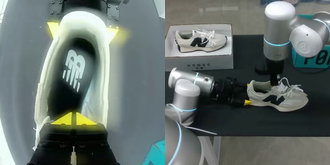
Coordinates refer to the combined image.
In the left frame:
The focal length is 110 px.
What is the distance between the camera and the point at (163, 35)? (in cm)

19.5 centimeters

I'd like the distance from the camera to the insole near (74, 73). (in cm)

15.9 centimeters

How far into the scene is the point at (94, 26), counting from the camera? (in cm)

8.4 centimeters

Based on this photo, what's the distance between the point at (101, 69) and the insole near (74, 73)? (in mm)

56 millimeters

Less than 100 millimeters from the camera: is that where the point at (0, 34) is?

No

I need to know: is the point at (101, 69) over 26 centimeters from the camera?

No

